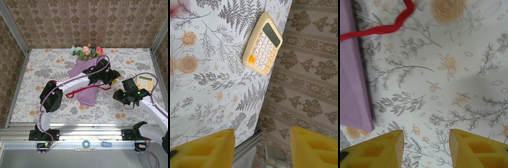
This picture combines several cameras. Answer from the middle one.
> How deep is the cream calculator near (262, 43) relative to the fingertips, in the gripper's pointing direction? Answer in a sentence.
The remaining forward travel before the fingers are even with the cream calculator near (262, 43) is 10.4 inches.
